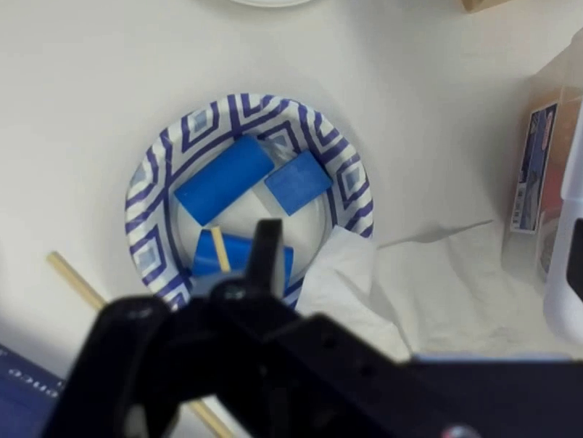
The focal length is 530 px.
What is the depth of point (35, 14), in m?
0.343
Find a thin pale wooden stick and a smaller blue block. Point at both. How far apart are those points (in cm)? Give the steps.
Thin pale wooden stick: pixel (58, 262), depth ~ 33.8 cm
Smaller blue block: pixel (296, 182), depth ~ 35.2 cm
Gap in the image plane ~ 15.9 cm
Depth gap = 35.2 - 33.8 = 1.4 cm
Straight-line distance = sqrt(gap in the image plane**2 + depth gap**2) = sqrt(15.9**2 + 1.4**2) = 16.0 cm
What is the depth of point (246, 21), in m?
0.370
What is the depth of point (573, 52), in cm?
34.5
